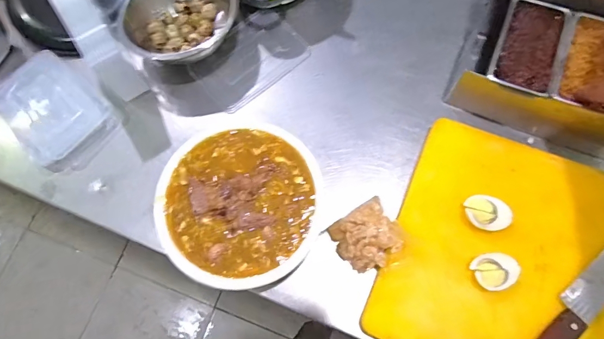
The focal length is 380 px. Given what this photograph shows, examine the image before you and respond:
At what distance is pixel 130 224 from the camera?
523mm

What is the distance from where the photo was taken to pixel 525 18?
0.510m

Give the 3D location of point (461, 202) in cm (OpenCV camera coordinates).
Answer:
(19.8, 4.2, 47.8)

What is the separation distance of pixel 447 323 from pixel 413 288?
0.173 ft

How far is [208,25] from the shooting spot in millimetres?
602

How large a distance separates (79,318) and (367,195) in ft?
4.428

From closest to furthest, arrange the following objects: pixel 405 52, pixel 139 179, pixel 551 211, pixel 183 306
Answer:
pixel 551 211 < pixel 139 179 < pixel 405 52 < pixel 183 306

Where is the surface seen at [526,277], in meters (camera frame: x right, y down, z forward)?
(0.265, 0.129, 0.455)

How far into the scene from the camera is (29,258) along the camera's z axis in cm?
143.6

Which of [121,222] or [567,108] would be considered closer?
[567,108]

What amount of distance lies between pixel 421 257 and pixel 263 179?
0.212 metres

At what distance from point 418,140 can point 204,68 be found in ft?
1.132

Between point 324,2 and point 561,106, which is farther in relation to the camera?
point 324,2

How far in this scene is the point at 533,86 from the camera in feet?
1.567

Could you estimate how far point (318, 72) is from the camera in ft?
1.939

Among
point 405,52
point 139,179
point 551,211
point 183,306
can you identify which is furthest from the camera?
point 183,306

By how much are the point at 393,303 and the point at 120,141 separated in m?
0.447

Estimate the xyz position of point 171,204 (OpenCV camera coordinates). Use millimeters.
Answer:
(-159, 42, 453)

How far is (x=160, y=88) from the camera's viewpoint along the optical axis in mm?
588

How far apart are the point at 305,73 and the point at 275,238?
28.0 cm

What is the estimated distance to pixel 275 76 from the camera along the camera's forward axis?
1.935 feet

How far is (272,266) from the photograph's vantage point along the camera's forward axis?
429mm

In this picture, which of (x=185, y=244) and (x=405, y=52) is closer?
(x=185, y=244)
